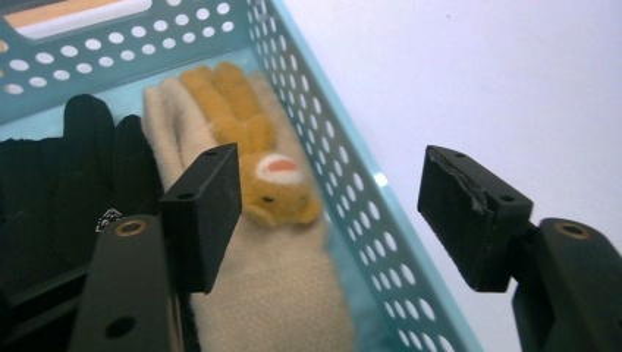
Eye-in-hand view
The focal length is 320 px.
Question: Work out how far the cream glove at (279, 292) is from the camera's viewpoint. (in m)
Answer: 0.145 metres.

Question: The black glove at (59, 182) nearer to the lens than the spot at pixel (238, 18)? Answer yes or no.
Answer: Yes.

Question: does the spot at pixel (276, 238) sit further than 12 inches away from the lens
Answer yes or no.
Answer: No.

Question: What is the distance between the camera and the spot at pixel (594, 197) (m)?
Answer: 0.227 metres.

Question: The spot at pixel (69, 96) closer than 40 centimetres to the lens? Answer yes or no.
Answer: Yes.

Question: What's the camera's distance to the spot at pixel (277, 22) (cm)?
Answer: 17.9 centimetres.

